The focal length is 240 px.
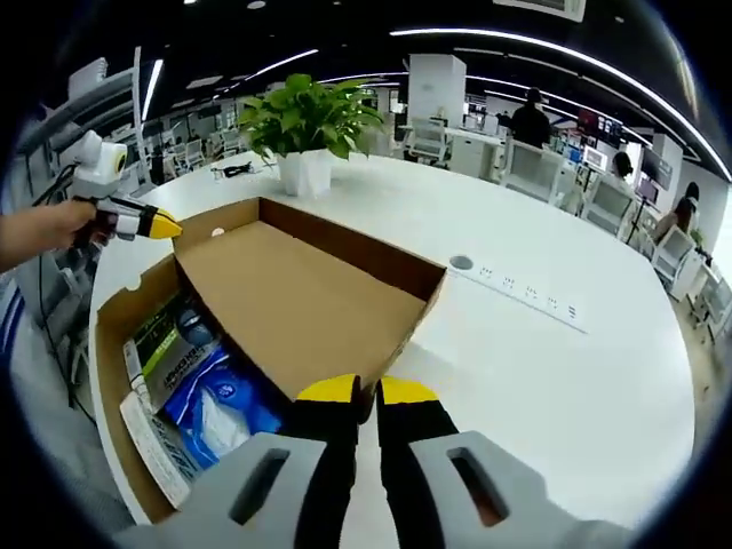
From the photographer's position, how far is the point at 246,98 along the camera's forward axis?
1.425ft

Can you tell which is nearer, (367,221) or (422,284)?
(422,284)

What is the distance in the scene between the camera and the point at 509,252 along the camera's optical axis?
40.7 centimetres

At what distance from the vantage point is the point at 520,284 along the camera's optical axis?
1.100 ft

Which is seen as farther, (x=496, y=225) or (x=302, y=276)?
(x=496, y=225)

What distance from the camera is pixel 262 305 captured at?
7.86 inches

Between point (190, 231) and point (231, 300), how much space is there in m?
0.154

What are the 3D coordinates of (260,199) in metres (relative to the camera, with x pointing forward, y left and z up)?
(0.335, 0.164, 0.111)

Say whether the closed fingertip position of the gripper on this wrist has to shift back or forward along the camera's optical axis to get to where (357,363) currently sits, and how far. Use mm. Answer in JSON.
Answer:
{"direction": "forward", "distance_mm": 32}

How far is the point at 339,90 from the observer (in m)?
0.470

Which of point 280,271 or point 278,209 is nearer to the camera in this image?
point 280,271

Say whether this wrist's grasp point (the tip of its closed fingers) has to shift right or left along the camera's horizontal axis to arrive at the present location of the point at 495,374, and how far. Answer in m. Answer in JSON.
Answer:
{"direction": "right", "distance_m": 0.130}

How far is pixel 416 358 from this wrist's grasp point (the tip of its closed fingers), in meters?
0.131

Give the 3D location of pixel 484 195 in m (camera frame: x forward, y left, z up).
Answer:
(0.651, -0.358, 0.234)

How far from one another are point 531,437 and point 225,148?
6.174 metres

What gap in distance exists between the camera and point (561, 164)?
1.162 meters

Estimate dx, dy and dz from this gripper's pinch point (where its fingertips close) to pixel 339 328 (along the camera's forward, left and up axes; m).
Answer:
(0.059, 0.033, 0.010)

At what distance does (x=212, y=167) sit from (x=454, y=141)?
261.7cm

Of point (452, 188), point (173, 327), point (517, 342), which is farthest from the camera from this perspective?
point (452, 188)

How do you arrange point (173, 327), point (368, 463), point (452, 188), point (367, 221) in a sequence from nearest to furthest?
point (368, 463), point (173, 327), point (367, 221), point (452, 188)

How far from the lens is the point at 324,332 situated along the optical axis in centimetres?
18.2

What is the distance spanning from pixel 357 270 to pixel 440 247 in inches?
8.56

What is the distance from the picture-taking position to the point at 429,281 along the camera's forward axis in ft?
0.708

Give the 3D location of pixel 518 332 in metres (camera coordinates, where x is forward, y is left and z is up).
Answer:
(0.263, -0.197, -0.079)

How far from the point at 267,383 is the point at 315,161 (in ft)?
1.765

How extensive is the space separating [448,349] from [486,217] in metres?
0.398

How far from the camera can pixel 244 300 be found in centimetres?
20.3
